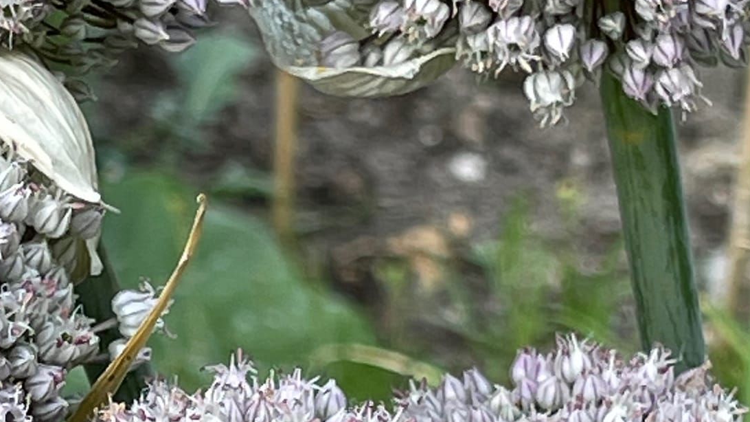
est. distance the wooden stake in ground at (748,168) to the green stem segment at (655,223): 21.5 in.
lens-to-wooden stake in ground at (748,168) distance: 38.1 in.
